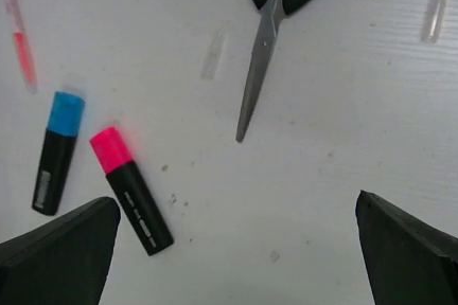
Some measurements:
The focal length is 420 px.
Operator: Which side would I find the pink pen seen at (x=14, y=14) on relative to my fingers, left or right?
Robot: Left, judging by the image.
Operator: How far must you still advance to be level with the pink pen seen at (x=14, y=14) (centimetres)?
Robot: 24.8 cm along the approach axis.
